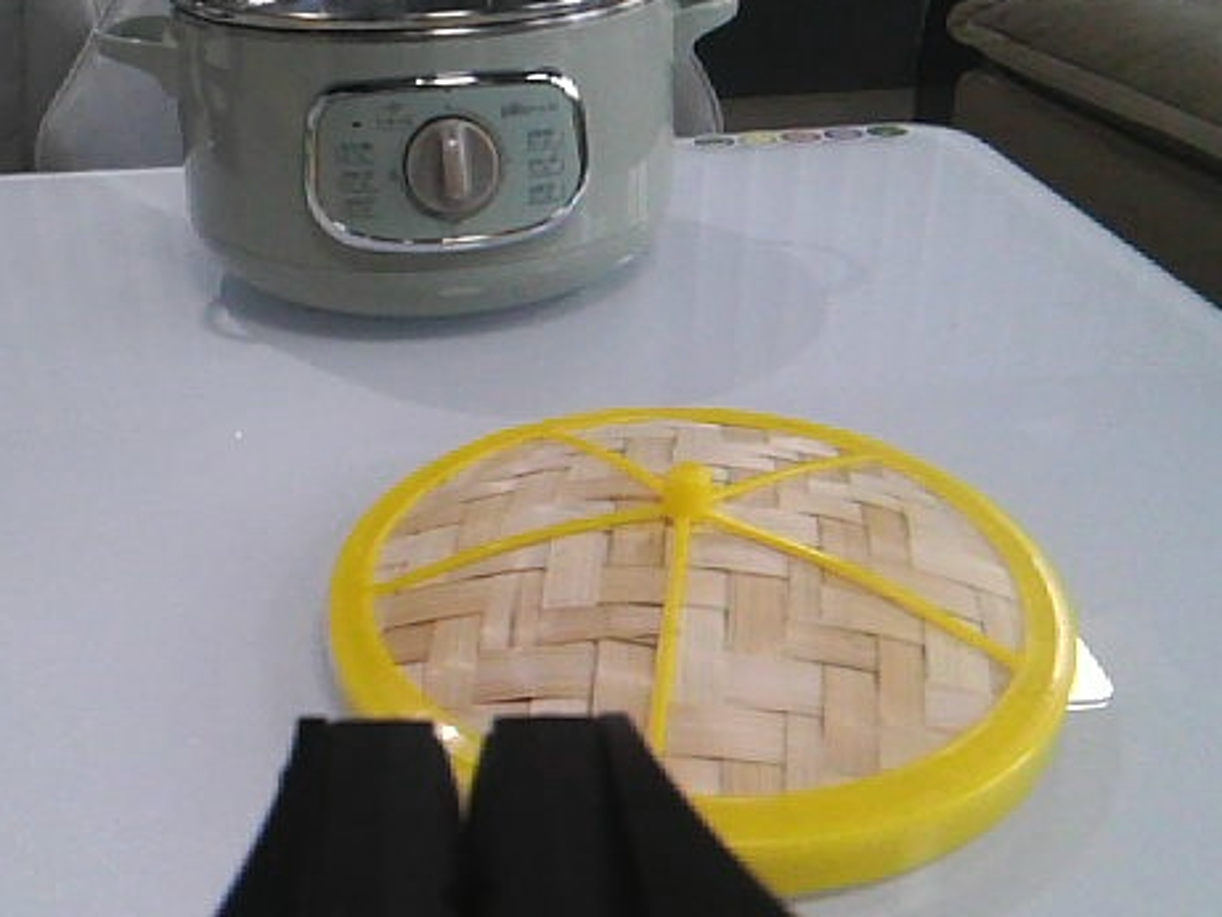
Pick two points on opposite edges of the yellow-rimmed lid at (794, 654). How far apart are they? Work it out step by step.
Real size ≈ 21.6 cm
Edge pixels: (373, 506), (1053, 745)
Size in the image = sqrt((1053 - 373)^2 + (745 - 506)^2) = 721 px
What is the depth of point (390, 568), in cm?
40.4
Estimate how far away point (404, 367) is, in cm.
58.1
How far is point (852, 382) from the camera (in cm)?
55.3
